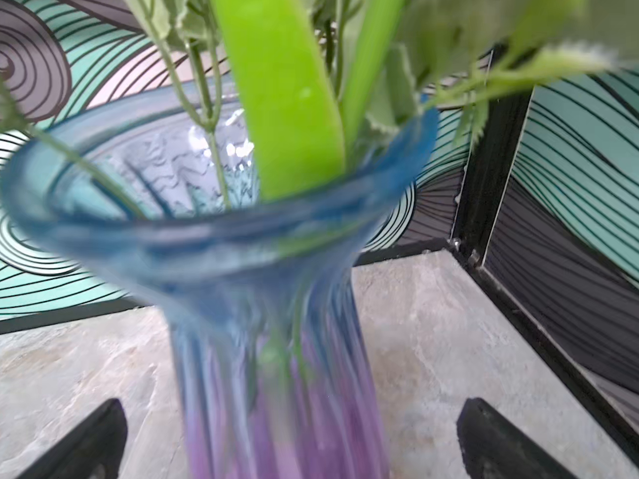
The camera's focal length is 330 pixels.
Let me know whether the point at (480, 472) is farther from the camera than 5 centimeters. Write 1 for yes and 0 for no. 1
Let me know whether the point at (583, 254) is farther from the camera than 20 centimeters. Write 1 for yes and 0 for no. 1
Let me know whether the point at (511, 101) is farther from the camera than 20 centimeters. Write 1 for yes and 0 for no. 1
Let me know whether the point at (451, 186) is farther from the camera than 20 centimeters. Write 1 for yes and 0 for no. 1
Let me know whether the point at (636, 144) is farther from the camera than 39 centimeters. Write 1 for yes and 0 for no. 0
